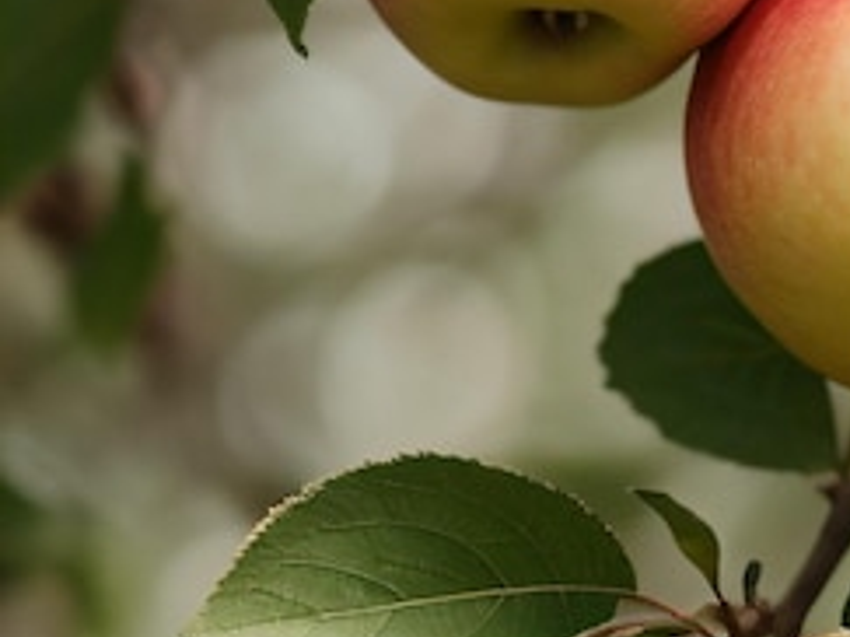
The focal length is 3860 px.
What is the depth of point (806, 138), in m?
0.607
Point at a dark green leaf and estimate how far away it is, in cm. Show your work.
Pixel: (411, 589)
Edge pixels: (194, 635), (620, 547)
Size in the image = sqrt((620 - 194)**2 + (635 - 547)**2) = 435 px
Actual size ~ 7.1 cm
Distance from the camera = focal length * actual size / size in the image = 3860 * 7.1 / 435 = 63.0 cm
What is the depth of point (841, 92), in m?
0.606
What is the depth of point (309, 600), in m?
0.622
